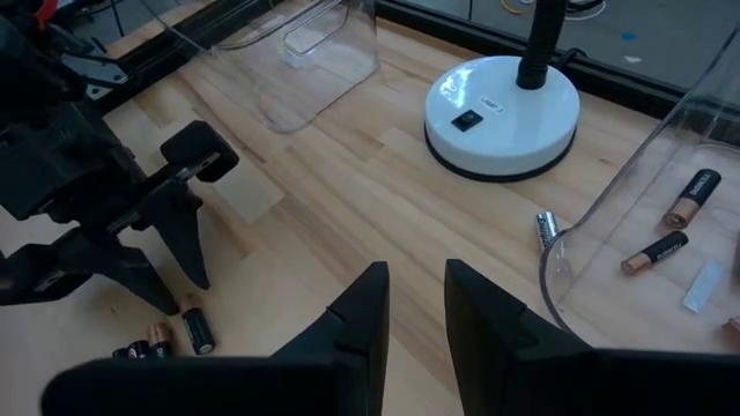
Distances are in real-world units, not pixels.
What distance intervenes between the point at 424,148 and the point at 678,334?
0.218 metres

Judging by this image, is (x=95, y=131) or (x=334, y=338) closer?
(x=334, y=338)

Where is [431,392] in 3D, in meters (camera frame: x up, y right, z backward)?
(-0.109, 0.036, -0.224)

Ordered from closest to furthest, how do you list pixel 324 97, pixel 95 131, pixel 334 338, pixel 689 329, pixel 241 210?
pixel 334 338 < pixel 689 329 < pixel 95 131 < pixel 241 210 < pixel 324 97

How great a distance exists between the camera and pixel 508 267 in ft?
0.849

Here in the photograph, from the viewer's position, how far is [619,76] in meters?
0.316

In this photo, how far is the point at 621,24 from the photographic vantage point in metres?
1.652

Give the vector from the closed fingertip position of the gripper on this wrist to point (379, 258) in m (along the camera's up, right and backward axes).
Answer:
(-0.018, -0.005, -0.173)

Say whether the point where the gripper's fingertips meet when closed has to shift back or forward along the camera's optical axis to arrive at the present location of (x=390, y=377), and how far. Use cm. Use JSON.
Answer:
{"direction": "forward", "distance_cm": 12.4}

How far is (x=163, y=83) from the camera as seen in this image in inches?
19.22

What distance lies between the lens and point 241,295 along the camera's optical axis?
287 millimetres

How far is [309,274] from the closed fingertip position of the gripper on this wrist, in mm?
189

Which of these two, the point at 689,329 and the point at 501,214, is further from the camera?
the point at 501,214

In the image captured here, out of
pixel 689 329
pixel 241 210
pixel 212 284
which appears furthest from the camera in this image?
pixel 241 210

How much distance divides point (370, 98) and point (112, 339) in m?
0.310

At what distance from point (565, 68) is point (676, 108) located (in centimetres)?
14.2

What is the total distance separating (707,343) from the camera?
0.686 ft

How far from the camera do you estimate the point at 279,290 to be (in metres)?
0.284

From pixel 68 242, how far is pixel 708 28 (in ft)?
7.161

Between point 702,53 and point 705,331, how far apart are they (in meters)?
1.807

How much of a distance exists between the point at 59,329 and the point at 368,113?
1.064ft

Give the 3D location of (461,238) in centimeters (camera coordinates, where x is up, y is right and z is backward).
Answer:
(-2.2, 6.7, -27.9)

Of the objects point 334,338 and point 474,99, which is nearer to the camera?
point 334,338

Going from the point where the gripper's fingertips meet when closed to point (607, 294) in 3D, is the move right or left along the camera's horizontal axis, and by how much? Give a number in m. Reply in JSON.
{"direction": "right", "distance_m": 0.138}

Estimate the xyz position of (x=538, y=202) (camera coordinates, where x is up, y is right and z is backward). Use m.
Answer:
(0.005, 0.125, -0.283)

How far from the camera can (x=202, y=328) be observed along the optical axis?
0.267m

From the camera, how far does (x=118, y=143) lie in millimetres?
298
